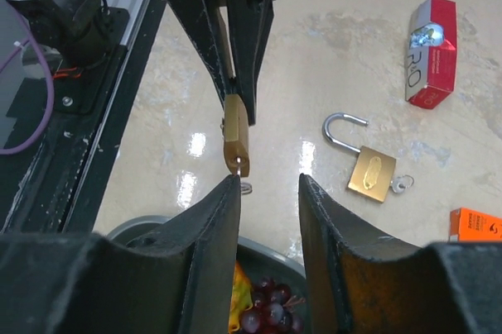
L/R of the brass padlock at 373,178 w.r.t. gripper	Right.
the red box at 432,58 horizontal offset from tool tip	Right 23.7 centimetres.
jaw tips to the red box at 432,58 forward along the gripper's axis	31.8 centimetres.
